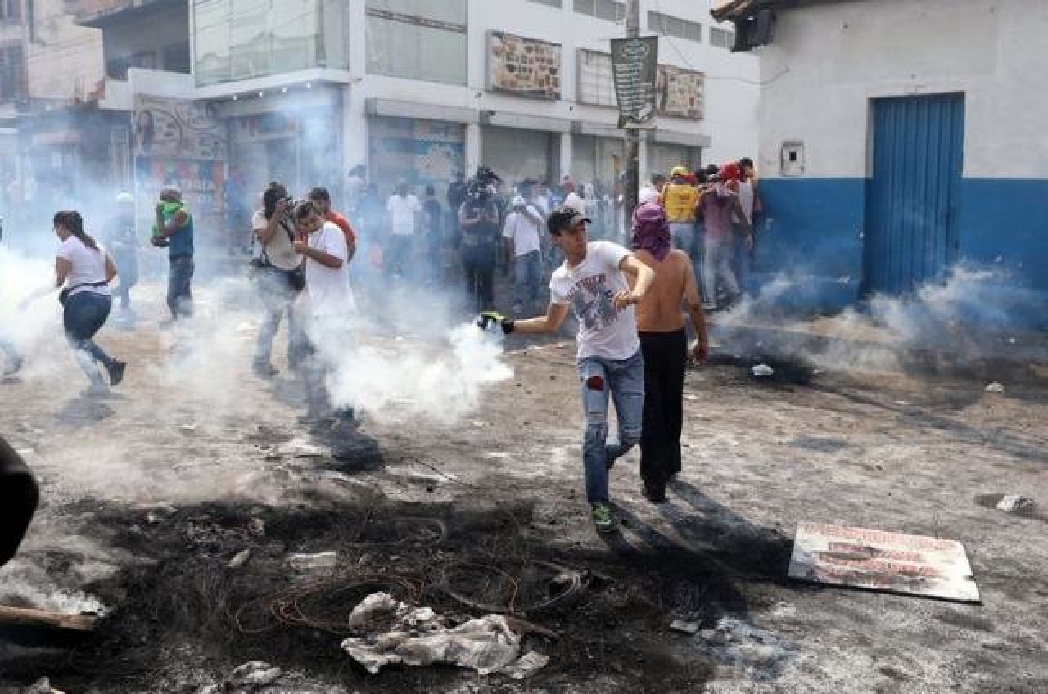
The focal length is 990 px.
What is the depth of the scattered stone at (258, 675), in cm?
342.8
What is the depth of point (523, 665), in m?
3.513
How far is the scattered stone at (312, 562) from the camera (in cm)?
452.3
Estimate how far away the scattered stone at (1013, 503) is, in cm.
542.2
